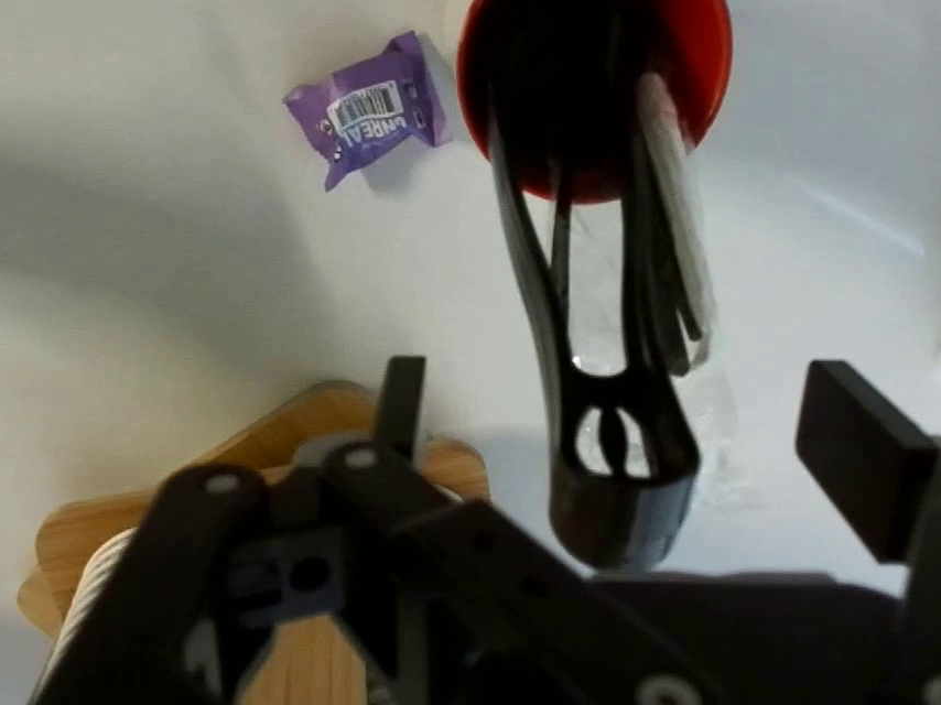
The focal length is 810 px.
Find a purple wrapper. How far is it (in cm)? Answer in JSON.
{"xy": [371, 106], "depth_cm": 33.3}
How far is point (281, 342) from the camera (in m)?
0.398
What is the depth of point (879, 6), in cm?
36.4
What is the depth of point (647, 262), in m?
0.188
